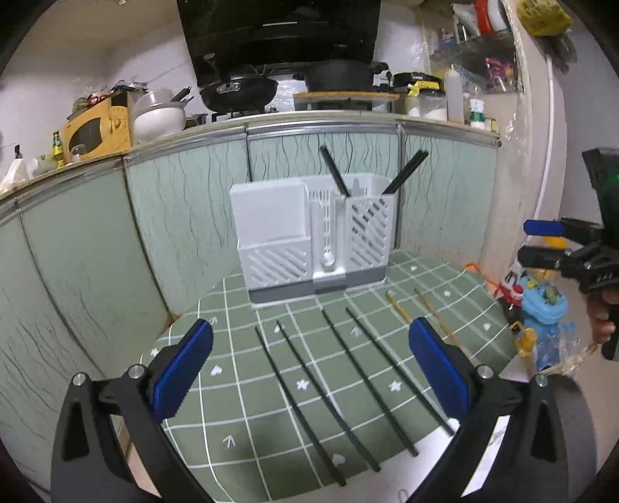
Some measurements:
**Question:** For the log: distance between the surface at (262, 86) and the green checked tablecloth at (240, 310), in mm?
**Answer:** 800 millimetres

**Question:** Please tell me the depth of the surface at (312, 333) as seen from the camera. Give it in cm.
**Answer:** 31.8 centimetres

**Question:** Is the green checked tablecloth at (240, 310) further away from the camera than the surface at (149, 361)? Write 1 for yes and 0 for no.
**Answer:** 1

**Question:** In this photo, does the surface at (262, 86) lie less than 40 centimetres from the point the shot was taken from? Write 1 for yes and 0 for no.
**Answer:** 0

